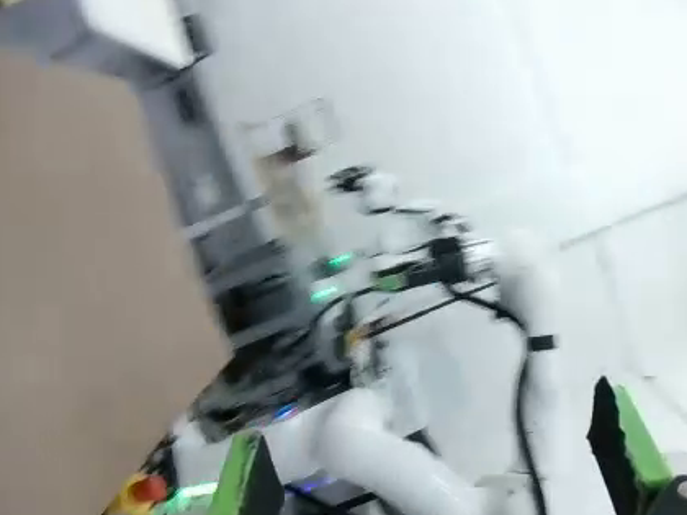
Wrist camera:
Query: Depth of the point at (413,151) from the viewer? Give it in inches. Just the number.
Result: 163.1
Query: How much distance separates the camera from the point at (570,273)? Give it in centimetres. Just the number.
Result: 407.4
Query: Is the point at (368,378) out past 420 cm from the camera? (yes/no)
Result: no
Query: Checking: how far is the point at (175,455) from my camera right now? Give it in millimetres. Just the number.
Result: 1029
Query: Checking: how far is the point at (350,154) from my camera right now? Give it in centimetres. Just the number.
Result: 424.1
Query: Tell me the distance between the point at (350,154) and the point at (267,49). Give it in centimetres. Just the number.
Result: 100.2
